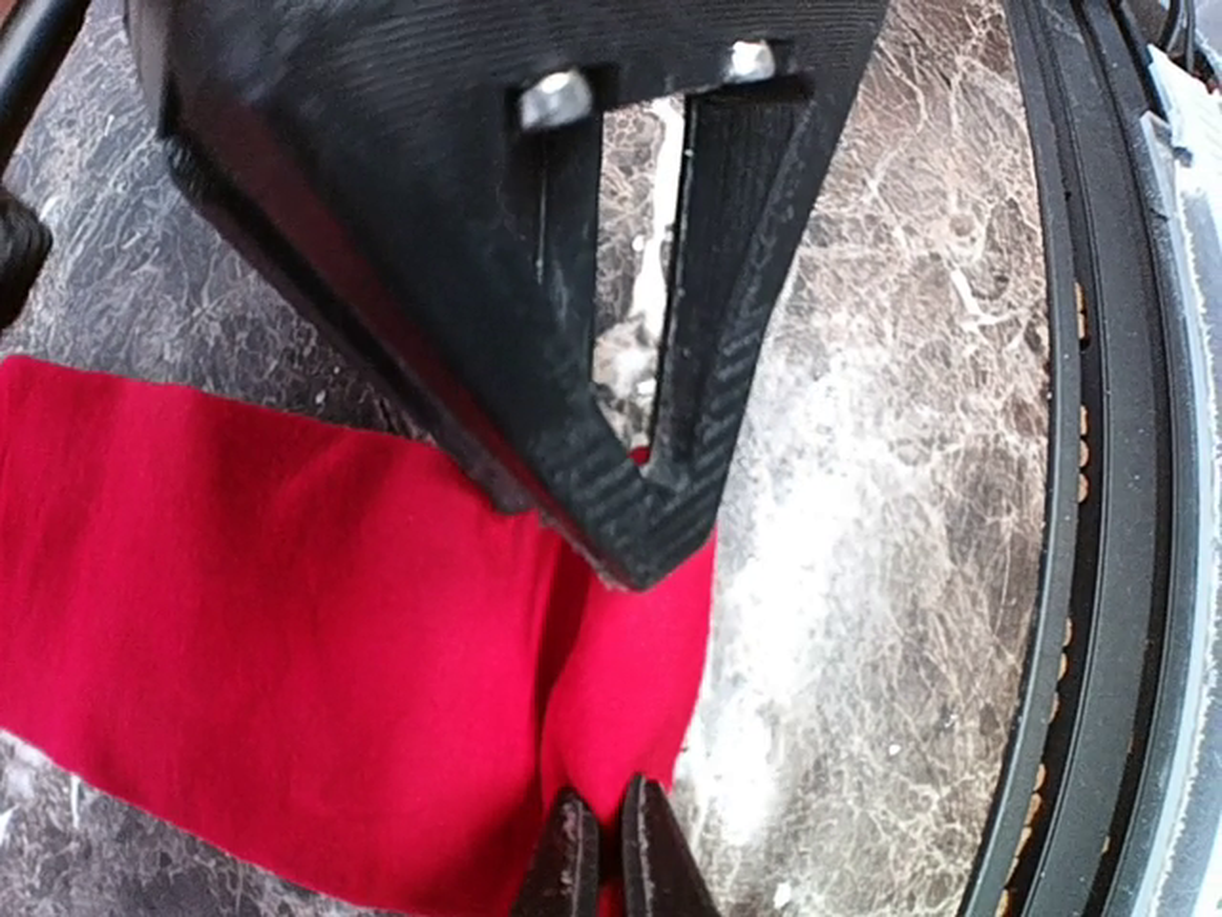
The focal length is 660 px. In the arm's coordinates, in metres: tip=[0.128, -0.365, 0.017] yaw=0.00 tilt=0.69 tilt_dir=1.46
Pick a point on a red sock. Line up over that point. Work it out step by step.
Red sock: pixel (277, 631)
Spot straight below the gripper: (601, 786)
Error right in the image ≈ -0.055 m
Error up in the image ≈ 0.026 m
Image right, in the arm's axes = (cos(yaw), sin(yaw)) = (cos(0.00), sin(0.00)) = (1.000, 0.000)
Image up, in the arm's axes = (-sin(yaw), cos(yaw)) = (0.000, 1.000)
Move = error right · image right + error up · image up = -0.055 · (1.000, 0.000) + 0.026 · (0.000, 1.000) = (-0.055, 0.026) m
New position = tip + move = (0.128, -0.365) + (-0.055, 0.026) = (0.073, -0.339) m
Length of the move = √((-0.055)² + 0.026²) = 0.061 m
Lined up before moving (within 0.02 m)? 0.061 ≥ 0.02, so no
